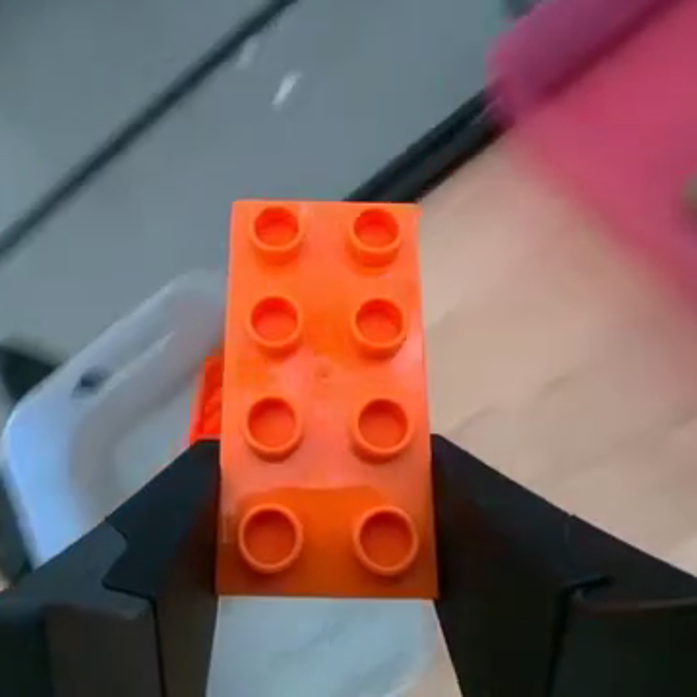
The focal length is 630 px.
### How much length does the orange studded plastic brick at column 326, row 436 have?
65 millimetres

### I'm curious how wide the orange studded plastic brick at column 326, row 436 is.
32 millimetres

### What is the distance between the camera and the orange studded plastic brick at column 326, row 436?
97 millimetres

